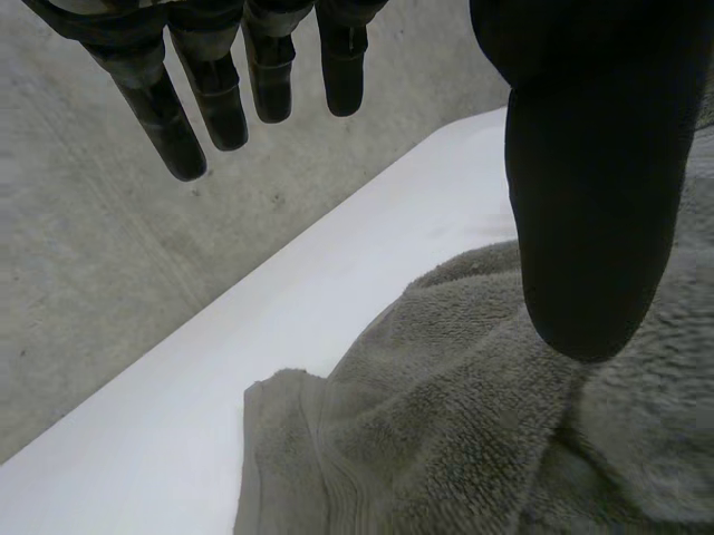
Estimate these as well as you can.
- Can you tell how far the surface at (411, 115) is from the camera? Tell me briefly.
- 919 millimetres or so.
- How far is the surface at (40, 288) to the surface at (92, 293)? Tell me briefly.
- 59 millimetres
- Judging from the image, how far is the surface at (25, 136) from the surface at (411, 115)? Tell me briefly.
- The distance is about 667 millimetres.
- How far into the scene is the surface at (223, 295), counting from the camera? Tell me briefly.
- Approximately 690 millimetres.
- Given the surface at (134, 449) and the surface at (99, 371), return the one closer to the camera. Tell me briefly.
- The surface at (134, 449) is nearer the lens.
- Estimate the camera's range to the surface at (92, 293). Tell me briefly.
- 601 millimetres or so.
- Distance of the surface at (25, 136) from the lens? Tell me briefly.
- The depth is 547 millimetres.
